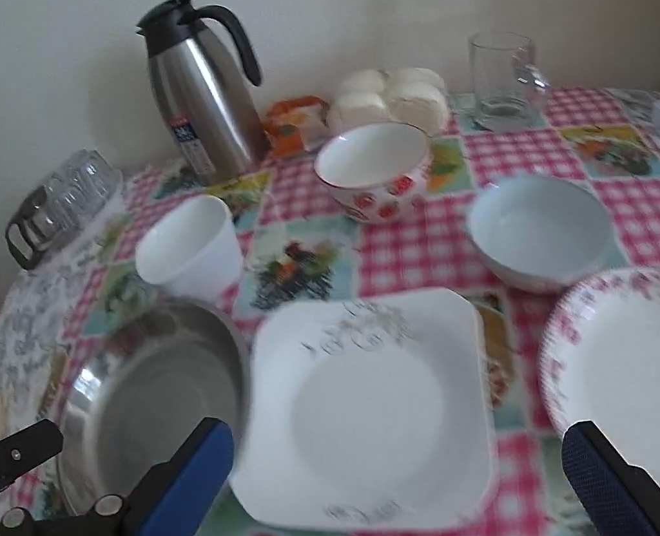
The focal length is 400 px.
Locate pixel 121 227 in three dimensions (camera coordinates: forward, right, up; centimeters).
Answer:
(58.2, -34.2, 7.1)

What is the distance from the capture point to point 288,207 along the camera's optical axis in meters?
0.465

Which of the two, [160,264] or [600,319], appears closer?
[600,319]

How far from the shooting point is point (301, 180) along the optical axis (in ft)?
1.622

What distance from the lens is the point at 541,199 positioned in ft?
0.989

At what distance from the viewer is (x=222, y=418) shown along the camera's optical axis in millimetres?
302

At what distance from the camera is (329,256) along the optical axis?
1.274ft

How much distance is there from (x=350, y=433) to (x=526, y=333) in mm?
151

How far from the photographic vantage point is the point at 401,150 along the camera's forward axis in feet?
1.314

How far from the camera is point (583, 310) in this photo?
0.812 feet

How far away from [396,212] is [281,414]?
212 mm

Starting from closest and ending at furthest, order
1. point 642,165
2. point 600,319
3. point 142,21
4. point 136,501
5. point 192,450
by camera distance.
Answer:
point 136,501 < point 192,450 < point 600,319 < point 642,165 < point 142,21

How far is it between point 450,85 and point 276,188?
0.340 meters

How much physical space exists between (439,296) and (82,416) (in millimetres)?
369

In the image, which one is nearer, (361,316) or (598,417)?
(598,417)

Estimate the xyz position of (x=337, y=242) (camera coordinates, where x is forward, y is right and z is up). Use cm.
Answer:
(40.0, 0.7, 2.6)

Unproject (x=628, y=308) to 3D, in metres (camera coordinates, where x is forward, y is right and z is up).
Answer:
(0.243, 0.229, -0.027)

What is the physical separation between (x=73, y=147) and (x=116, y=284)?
475 mm

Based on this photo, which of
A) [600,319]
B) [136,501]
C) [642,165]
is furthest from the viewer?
[642,165]

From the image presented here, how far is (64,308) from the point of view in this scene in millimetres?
502

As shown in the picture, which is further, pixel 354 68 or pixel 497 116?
pixel 354 68

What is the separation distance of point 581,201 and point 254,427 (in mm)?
313

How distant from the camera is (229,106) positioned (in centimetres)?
50.6
